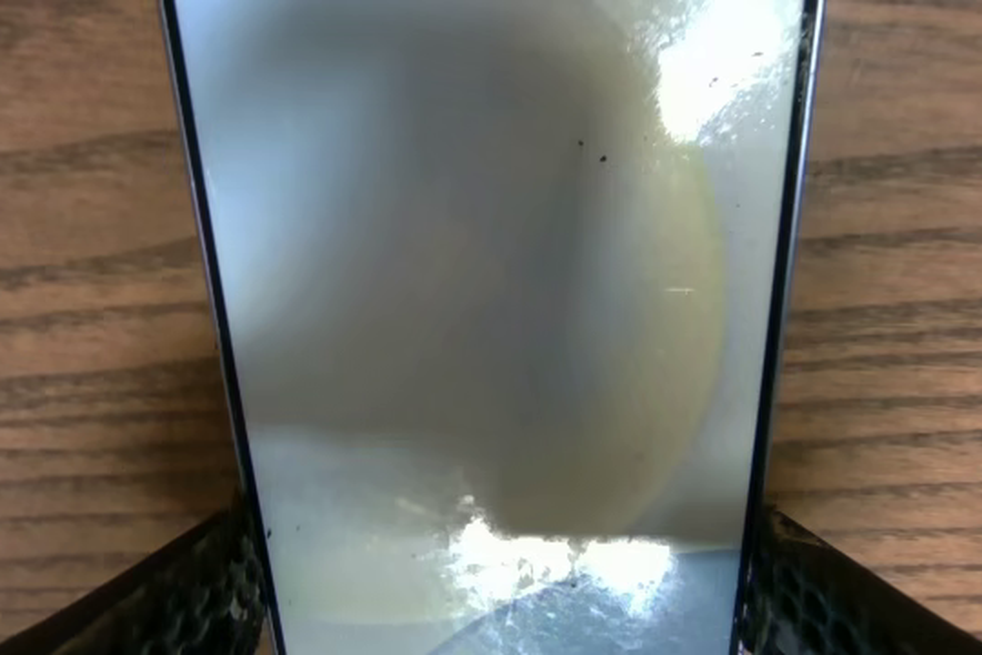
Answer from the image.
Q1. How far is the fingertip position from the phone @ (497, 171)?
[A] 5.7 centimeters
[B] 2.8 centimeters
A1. A

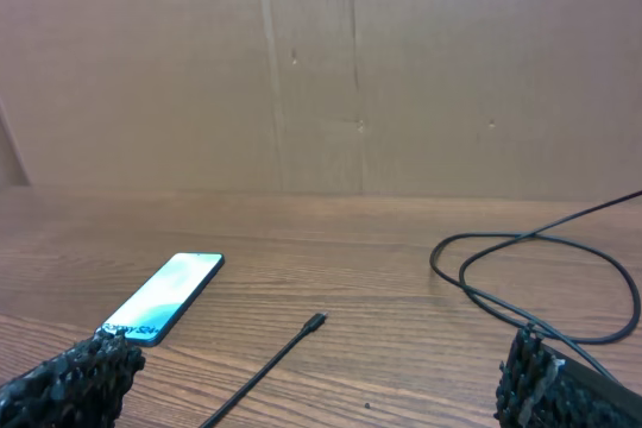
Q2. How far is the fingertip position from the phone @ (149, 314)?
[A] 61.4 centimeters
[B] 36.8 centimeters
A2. B

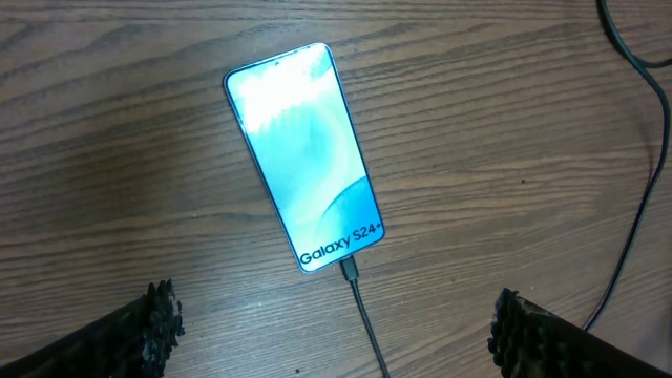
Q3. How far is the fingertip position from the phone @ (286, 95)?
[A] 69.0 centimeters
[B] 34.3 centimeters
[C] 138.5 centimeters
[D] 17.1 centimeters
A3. D

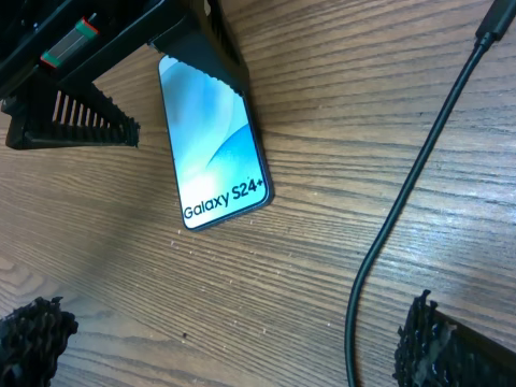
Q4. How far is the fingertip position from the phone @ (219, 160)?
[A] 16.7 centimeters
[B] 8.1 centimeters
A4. A

